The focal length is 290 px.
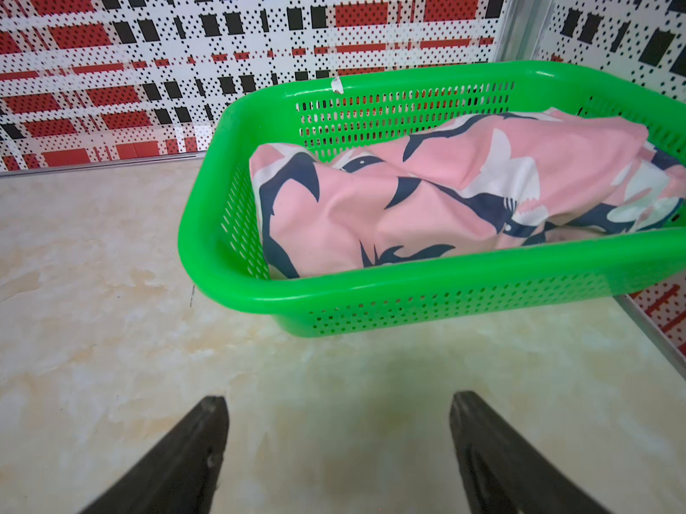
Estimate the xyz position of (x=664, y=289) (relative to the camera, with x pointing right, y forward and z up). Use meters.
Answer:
(0.279, 0.259, -0.026)

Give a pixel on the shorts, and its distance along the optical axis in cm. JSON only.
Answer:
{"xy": [433, 196], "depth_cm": 19.7}

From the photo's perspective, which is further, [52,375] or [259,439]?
[52,375]

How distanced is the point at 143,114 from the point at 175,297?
0.330 metres

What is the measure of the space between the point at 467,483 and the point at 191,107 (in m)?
0.515

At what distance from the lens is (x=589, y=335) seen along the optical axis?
0.227 meters

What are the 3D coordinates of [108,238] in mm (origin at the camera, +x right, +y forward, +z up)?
(-267, 317, 20)

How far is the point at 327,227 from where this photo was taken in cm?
18.7

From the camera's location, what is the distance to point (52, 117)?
16.31 inches

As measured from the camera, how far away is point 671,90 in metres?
0.255

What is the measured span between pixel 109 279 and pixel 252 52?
0.325 m

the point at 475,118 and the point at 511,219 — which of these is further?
the point at 475,118

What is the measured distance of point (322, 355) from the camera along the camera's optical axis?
219mm

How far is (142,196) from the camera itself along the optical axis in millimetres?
374

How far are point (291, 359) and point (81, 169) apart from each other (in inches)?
18.58

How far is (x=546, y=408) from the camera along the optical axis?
0.633ft

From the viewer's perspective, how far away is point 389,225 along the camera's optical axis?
20.2 cm

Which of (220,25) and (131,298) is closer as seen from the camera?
(131,298)

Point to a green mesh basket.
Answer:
(455, 278)
